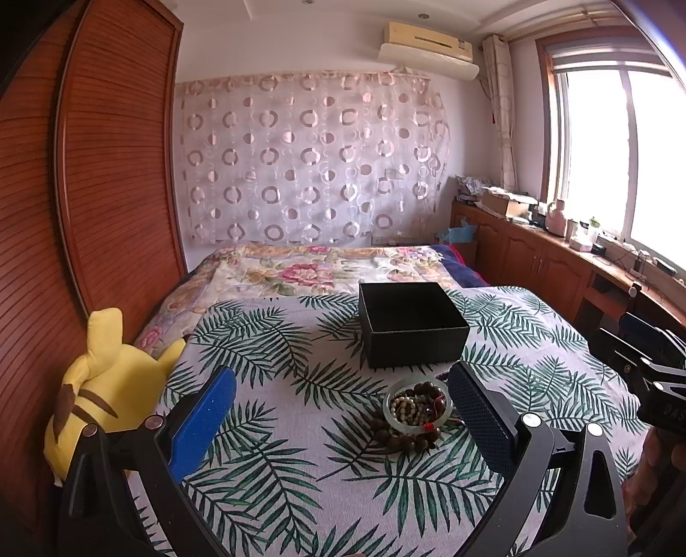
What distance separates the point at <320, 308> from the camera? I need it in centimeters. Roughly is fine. approx. 44 cm
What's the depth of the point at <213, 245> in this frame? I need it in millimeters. approx. 2075 mm
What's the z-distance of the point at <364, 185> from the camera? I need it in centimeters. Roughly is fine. approx. 204 cm
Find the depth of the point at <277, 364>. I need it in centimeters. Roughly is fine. approx. 32 cm
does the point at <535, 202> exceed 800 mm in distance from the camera yes
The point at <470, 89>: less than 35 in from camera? no
